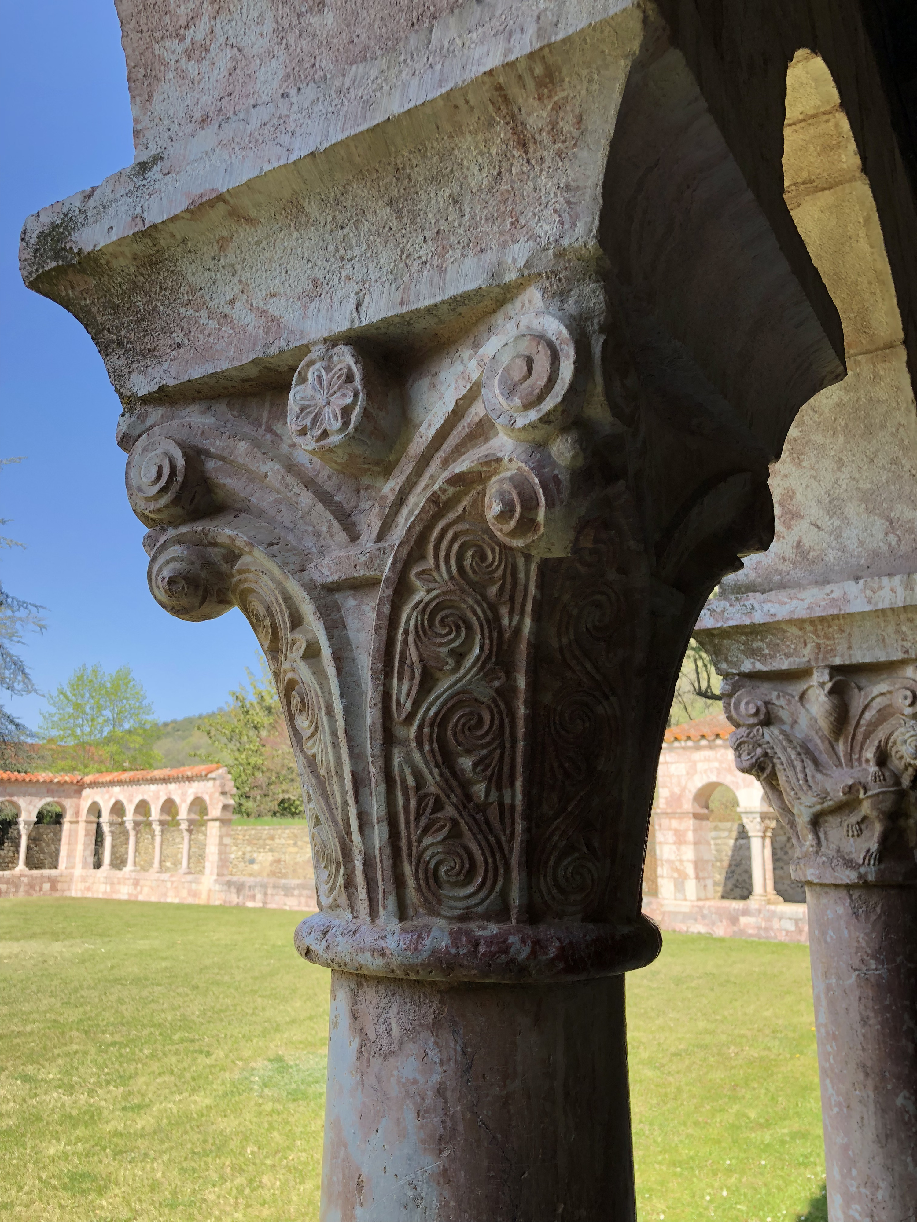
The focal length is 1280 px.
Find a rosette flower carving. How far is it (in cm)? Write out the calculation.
Pixel: (344, 411)
Opposite edges: (312, 350), (377, 473)
Span in pixels = sqrt((377 - 312)^2 + (473 - 350)^2) = 139 px
Actual span: about 9.5 cm
Distance = focal length * actual span / span in pixels = 1280 * 9.5 / 139 = 87.5 cm
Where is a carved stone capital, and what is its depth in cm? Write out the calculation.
Pixel: (464, 621)
Opposite edges: (439, 352), (493, 978)
Span in pixels = sqrt((493 - 439)^2 + (978 - 352)^2) = 628 px
Actual span: about 41.5 cm
Distance = focal length * actual span / span in pixels = 1280 * 41.5 / 628 = 84.6 cm
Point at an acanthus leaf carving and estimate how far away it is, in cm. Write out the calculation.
Pixel: (460, 716)
Opposite edges: (456, 914), (467, 496)
Span in pixels = sqrt((467 - 456)^2 + (914 - 496)^2) = 418 px
Actual span: about 27.2 cm
Distance = focal length * actual span / span in pixels = 1280 * 27.2 / 418 = 83.3 cm
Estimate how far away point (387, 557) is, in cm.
85.7
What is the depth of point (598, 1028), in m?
0.862
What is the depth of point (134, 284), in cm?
97.5
